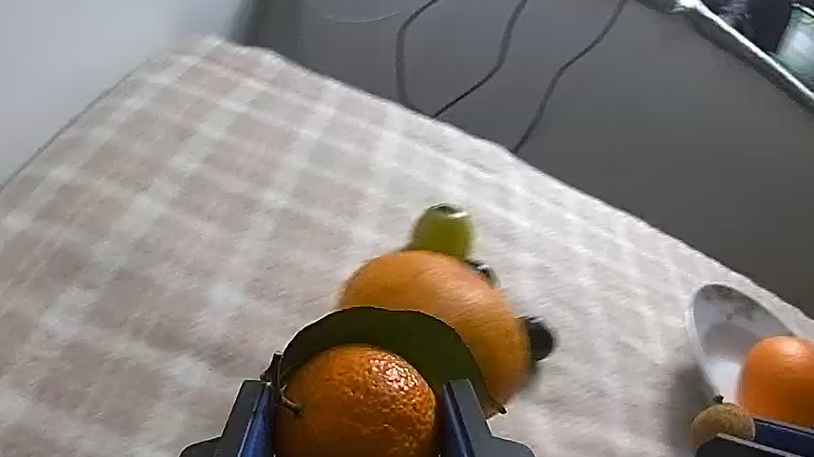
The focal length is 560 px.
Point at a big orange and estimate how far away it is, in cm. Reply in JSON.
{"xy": [355, 425], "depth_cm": 10.3}
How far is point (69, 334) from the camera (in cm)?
18.0
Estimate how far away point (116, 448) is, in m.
0.157
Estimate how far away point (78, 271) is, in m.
0.202
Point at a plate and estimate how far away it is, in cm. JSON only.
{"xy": [731, 322], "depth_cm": 32.8}
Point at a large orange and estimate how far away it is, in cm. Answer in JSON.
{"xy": [421, 281], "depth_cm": 18.5}
